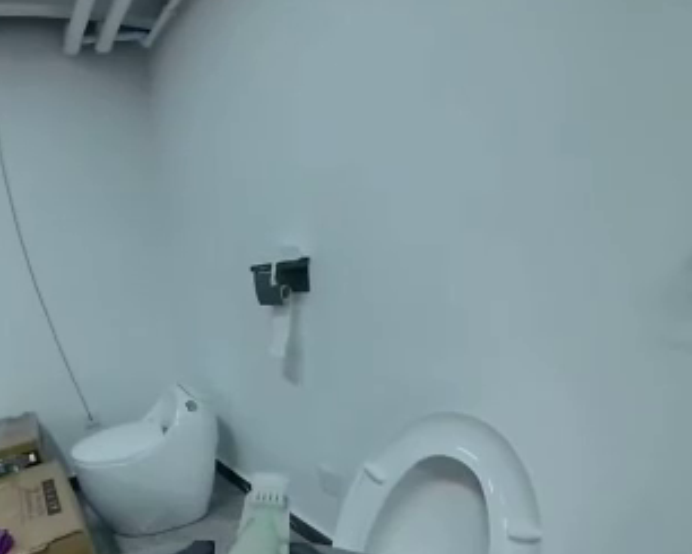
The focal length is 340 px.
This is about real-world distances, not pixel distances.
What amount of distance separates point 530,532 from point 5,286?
7.009ft

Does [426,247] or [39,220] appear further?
[39,220]

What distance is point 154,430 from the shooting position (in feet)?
3.972

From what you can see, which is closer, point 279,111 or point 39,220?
point 279,111

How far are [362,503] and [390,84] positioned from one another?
96.3cm

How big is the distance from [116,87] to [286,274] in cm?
178.6

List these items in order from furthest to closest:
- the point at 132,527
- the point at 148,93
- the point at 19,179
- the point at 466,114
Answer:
the point at 148,93 → the point at 19,179 → the point at 132,527 → the point at 466,114

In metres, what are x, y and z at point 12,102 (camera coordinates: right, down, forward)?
(-1.667, -1.109, 1.311)

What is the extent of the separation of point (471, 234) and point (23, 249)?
193.8 centimetres

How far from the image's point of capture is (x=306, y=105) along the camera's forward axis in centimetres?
108.7

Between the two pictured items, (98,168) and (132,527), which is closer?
(132,527)

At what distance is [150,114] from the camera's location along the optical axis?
1911 millimetres

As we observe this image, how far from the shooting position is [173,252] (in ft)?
5.832

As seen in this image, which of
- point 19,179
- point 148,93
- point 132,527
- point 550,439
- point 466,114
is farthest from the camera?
point 148,93

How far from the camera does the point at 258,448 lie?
1.339 m

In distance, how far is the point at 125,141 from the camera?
5.853ft

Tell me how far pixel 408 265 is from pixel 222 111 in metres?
1.056

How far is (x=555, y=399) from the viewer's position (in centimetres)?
65.9

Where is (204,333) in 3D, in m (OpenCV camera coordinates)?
(-0.699, 0.262, 1.594)

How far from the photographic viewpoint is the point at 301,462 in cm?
115.7

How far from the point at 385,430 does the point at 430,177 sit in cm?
67.2

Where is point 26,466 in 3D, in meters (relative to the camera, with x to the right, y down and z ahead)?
(-1.188, 0.650, 0.779)

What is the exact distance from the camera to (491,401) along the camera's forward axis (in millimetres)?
744
